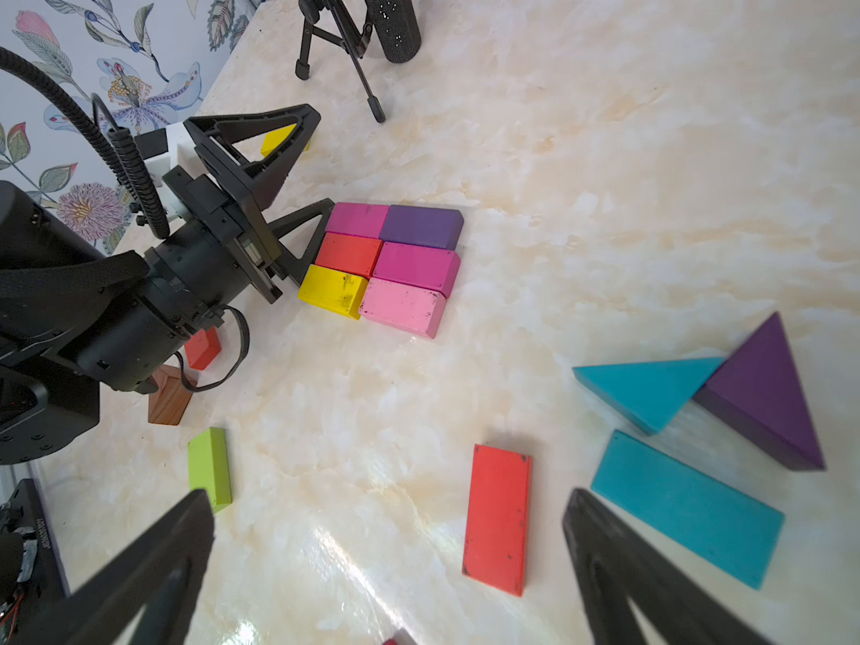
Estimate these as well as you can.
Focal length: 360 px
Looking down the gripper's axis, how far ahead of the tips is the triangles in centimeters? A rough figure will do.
roughly 7 centimeters
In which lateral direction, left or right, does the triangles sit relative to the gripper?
right
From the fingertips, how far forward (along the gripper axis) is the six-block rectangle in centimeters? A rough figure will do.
roughly 20 centimeters
